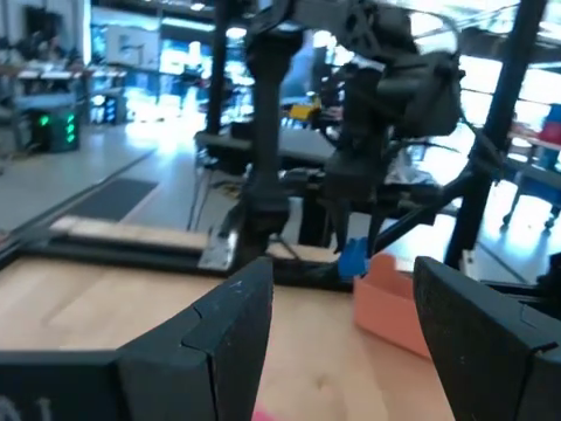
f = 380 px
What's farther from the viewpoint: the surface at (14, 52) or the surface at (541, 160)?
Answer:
The surface at (14, 52).
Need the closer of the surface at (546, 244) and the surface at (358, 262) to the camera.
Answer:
The surface at (358, 262).
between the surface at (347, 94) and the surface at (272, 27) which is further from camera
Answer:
The surface at (272, 27).
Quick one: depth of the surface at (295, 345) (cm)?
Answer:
50.5 centimeters.
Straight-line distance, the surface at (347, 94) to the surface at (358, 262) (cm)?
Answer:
21.0 centimeters.
